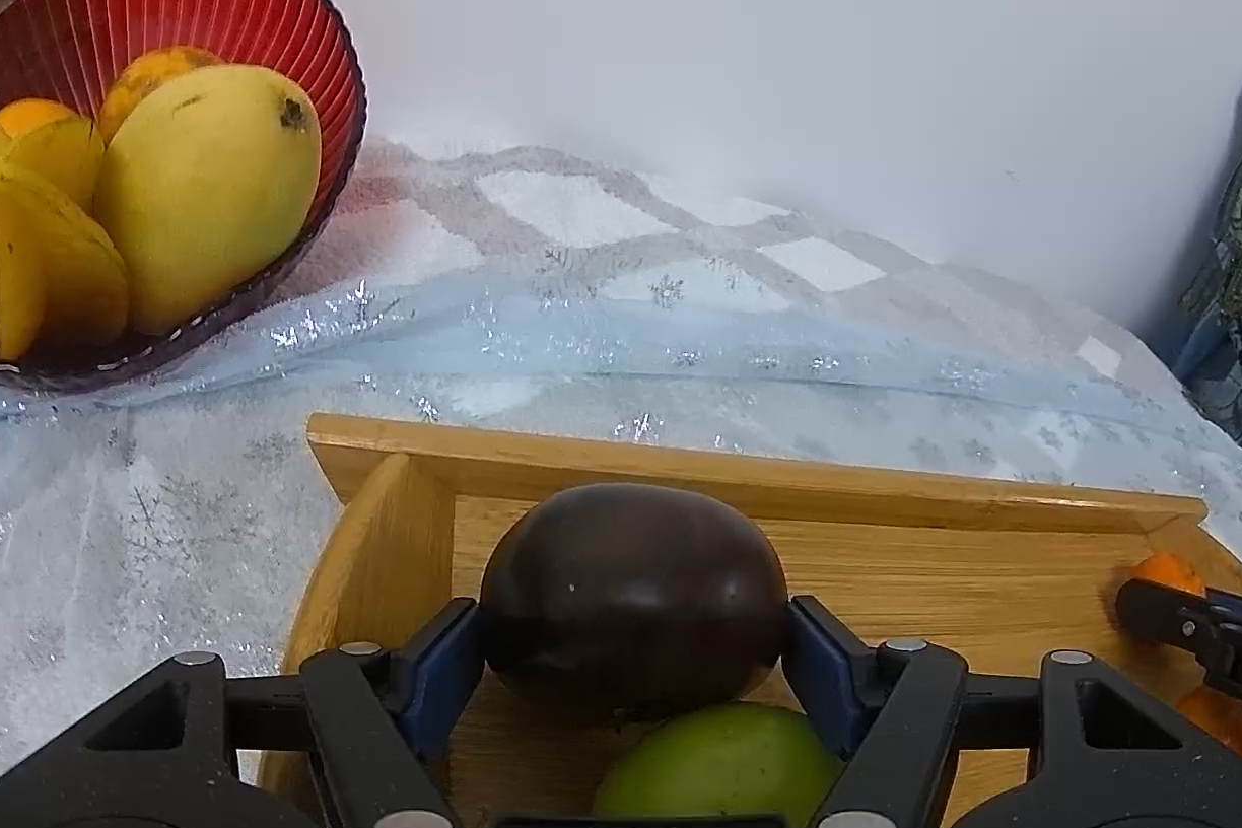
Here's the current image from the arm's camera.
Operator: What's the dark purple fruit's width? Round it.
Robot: The span of the dark purple fruit from edge to edge is 6 cm.
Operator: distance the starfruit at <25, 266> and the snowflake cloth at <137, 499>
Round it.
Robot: The actual distance between the starfruit and the snowflake cloth is close to 8 cm.
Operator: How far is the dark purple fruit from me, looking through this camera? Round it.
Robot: The z-distance from the camera to the dark purple fruit is 12 cm.
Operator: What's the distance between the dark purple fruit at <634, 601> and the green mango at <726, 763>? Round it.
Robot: The real-world distance between the dark purple fruit and the green mango at <726, 763> is approximately 3 cm.
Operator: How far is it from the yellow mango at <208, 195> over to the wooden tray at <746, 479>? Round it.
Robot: The estimated distance from the wooden tray to the yellow mango at <208, 195> is 19 cm.
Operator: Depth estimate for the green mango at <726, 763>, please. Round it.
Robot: The green mango at <726, 763> is at a depth of 12 cm.
